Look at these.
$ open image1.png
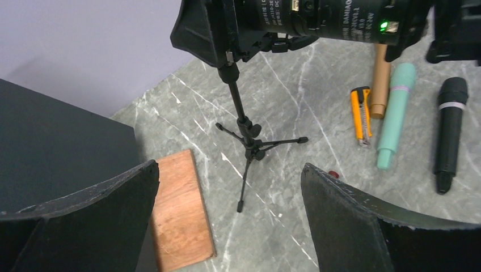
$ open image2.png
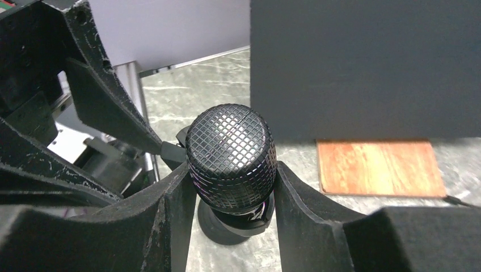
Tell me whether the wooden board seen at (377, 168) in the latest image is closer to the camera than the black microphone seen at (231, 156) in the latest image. nope
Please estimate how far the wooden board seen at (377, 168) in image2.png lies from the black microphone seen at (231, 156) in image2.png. 17.3 in
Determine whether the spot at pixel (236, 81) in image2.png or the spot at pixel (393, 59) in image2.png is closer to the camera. the spot at pixel (393, 59) in image2.png
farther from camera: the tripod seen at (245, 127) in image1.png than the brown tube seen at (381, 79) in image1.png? nope
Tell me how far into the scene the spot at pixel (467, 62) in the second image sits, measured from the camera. 13.8 in
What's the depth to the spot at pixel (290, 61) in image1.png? 23.7 in
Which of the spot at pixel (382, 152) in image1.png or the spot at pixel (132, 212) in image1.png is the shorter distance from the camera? the spot at pixel (132, 212) in image1.png
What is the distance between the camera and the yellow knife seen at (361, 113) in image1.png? 19.6 in
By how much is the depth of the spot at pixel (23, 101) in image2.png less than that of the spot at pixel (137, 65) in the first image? 17.1 in
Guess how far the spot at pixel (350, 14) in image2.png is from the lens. 12.0 in
